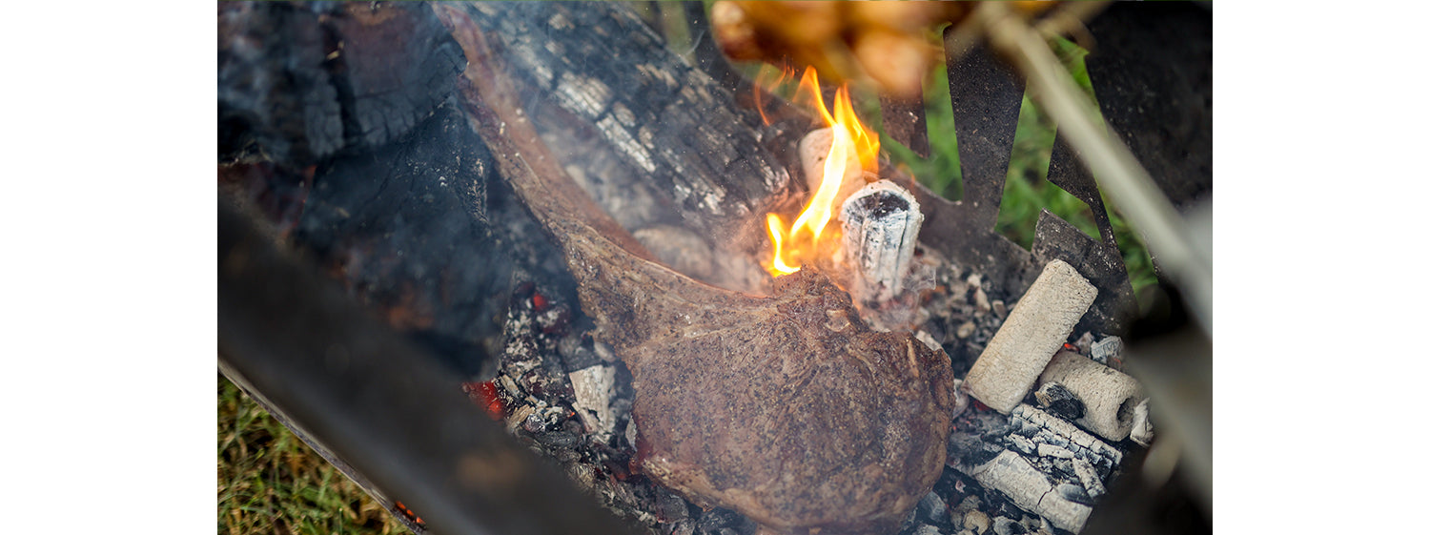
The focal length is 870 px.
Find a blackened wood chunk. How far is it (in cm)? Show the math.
Pixel: (418, 235)
Endpoints: (369, 152), (480, 363)
Apparent size = √((480 − 369)² + (363 − 152)²) = 238 px
Real size ≈ 14.0 cm
Depth = focal length × real size ÷ apparent size = 870 × 14.0 ÷ 238 = 51.2 cm
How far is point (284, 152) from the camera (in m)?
0.473
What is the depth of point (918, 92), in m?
0.562
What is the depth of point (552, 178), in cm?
56.9
